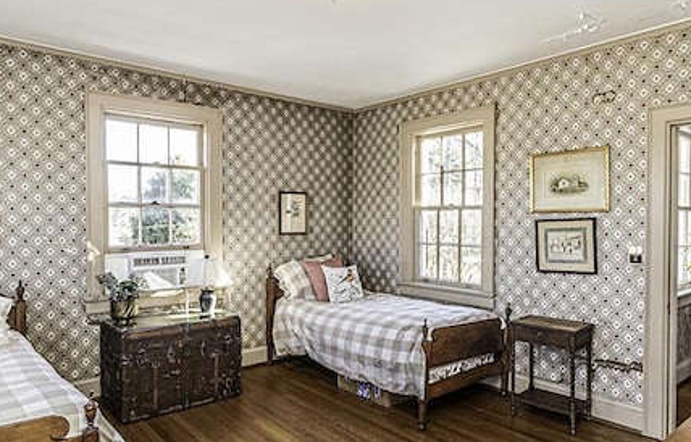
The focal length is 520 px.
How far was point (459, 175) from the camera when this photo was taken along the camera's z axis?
5022 millimetres

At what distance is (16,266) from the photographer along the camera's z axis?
153 inches

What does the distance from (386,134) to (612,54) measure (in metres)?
2.41

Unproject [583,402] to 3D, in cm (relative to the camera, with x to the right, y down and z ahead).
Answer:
(177, 135, 376)

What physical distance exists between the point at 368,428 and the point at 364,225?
2.68 meters

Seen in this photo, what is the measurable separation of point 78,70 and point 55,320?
1957 millimetres

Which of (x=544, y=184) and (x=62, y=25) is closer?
(x=62, y=25)

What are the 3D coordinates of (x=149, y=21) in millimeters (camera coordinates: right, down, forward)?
(-1254, -1273, 3436)

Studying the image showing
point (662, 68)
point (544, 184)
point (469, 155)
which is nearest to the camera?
point (662, 68)

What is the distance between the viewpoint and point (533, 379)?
13.6 ft

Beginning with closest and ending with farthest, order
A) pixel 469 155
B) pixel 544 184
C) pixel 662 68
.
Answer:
pixel 662 68
pixel 544 184
pixel 469 155

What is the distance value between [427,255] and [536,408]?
1878 mm

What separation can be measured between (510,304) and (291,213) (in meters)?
2.39

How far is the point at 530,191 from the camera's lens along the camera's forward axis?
13.9ft

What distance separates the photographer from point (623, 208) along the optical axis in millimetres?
3675

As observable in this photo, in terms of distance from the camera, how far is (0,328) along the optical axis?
3.39 m

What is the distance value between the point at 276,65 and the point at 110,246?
2033 millimetres

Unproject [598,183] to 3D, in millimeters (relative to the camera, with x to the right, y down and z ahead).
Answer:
(1868, -276, 3818)

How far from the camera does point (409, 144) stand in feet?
17.6

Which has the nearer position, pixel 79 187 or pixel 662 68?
pixel 662 68

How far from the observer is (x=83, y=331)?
4171 mm

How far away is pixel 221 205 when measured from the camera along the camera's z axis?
496 centimetres
